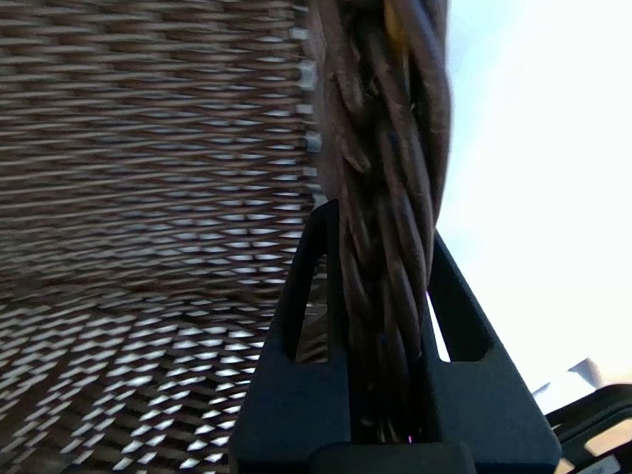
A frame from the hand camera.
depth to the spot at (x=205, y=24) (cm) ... 18.2
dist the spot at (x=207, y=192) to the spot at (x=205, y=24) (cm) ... 6.9
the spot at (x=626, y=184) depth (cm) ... 21.8
